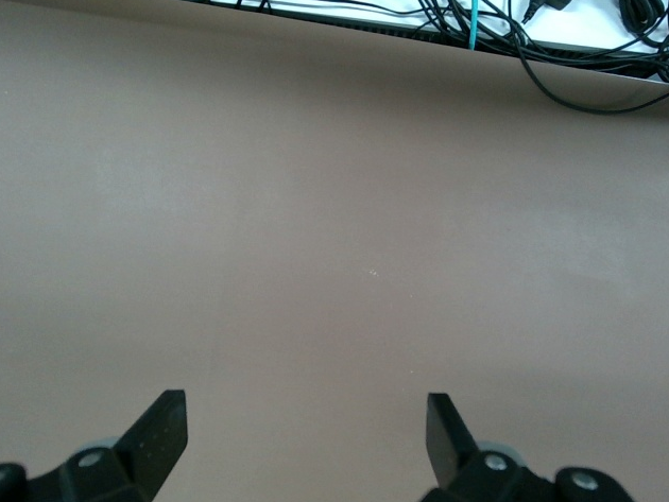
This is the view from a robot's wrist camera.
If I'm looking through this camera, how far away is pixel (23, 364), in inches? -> about 22.7 inches
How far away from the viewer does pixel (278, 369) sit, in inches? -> about 22.5 inches
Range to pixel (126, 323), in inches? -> about 22.7 inches
